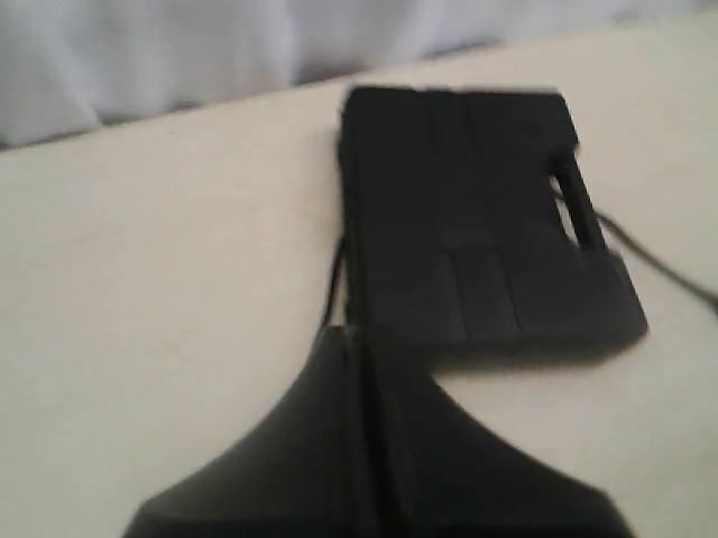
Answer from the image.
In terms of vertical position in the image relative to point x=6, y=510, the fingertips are further up.
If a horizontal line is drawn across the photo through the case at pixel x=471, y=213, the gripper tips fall below it.
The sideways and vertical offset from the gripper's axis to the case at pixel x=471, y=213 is 8.8 cm right and 5.7 cm down.
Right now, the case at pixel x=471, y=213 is 32.8 cm from the gripper tips.
